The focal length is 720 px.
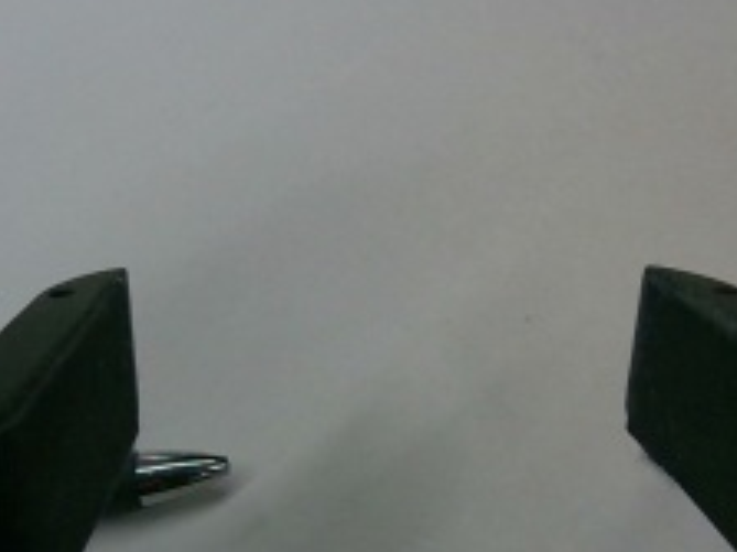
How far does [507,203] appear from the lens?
0.181 m

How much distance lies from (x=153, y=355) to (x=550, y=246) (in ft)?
0.313

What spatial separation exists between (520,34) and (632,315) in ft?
0.323

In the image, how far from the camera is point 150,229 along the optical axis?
6.86 inches

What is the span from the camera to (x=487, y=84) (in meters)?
0.205

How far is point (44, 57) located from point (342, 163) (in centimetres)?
10.0

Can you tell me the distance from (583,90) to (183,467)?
5.81 inches

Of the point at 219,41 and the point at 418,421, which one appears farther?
the point at 219,41

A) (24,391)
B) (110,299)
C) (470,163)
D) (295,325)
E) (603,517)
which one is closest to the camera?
(24,391)

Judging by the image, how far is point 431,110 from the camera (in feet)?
0.652

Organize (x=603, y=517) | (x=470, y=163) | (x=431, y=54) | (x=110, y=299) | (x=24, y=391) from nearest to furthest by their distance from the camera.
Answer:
(x=24, y=391) → (x=110, y=299) → (x=603, y=517) → (x=470, y=163) → (x=431, y=54)

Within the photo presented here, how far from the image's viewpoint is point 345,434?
147 millimetres

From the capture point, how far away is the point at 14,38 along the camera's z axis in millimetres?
215

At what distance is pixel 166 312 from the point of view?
16.1 cm

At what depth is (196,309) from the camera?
0.162 metres

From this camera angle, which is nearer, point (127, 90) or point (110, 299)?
point (110, 299)

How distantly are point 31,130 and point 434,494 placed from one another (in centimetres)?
14.4

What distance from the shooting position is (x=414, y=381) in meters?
0.153

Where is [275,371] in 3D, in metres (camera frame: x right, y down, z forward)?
(-0.020, 0.021, 0.154)

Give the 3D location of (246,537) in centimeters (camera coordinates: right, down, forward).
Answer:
(-2.3, 4.9, 13.5)

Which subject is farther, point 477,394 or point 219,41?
point 219,41

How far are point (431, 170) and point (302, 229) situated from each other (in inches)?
1.49

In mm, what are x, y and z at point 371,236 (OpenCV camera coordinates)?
(1, -10, 174)
